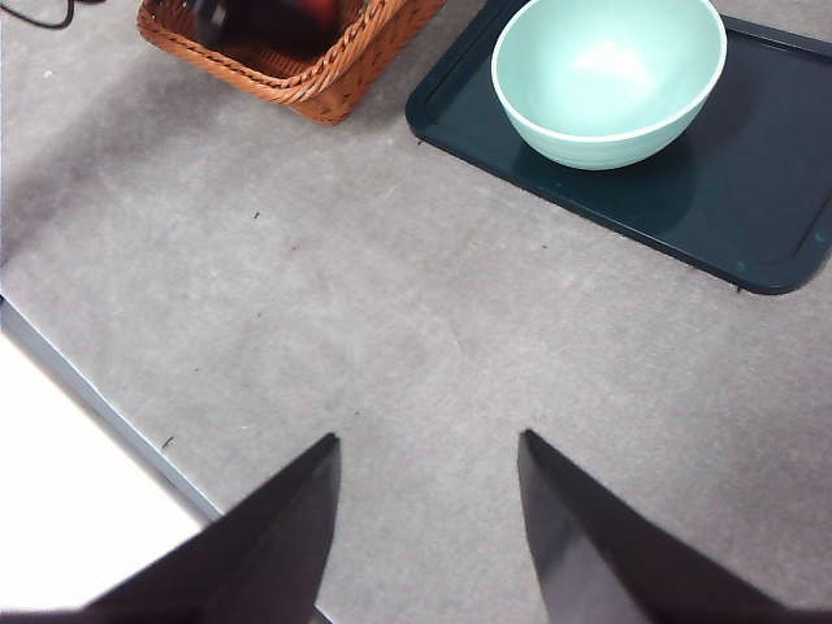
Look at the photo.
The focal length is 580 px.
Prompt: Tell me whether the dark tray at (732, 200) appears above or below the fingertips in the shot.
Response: above

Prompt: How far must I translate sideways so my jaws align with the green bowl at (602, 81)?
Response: 11.1 cm right

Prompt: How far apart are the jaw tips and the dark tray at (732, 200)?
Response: about 27.4 cm

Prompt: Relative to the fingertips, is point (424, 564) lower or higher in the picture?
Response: lower

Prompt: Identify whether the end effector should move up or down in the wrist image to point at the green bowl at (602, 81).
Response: up

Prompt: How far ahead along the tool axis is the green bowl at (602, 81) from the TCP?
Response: about 29.4 cm

